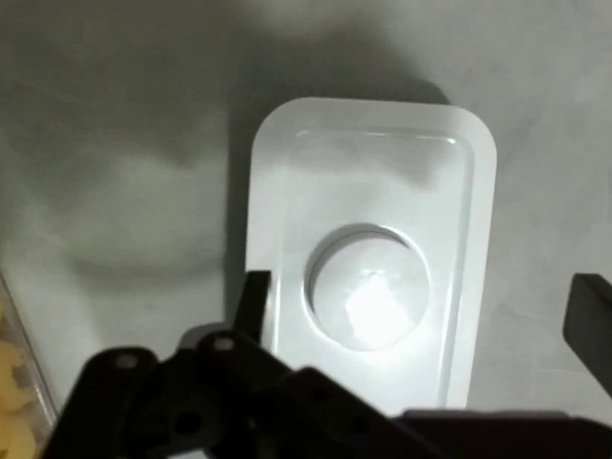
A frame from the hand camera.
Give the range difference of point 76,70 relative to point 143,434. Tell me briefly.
Estimated 134 mm.
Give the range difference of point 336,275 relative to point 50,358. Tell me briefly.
Estimated -38 mm.
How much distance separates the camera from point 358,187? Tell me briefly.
226 mm.
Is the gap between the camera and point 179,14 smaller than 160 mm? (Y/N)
N
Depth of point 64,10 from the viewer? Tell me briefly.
Maybe 227 mm.
